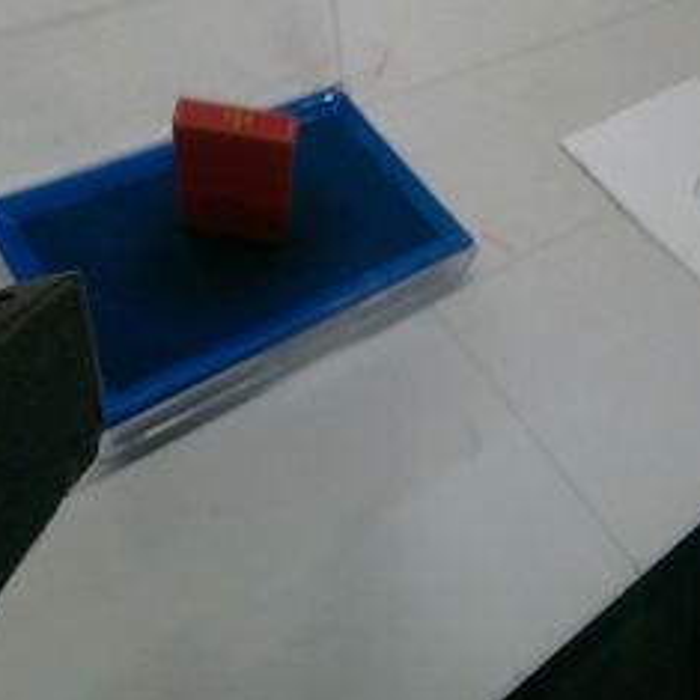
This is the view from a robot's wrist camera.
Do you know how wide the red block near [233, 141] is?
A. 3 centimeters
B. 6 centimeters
A.
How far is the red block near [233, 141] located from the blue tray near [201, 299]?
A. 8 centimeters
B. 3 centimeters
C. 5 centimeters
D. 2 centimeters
C.
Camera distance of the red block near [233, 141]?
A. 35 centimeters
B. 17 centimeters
B.
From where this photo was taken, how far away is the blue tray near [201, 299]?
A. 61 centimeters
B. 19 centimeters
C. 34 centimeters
B.
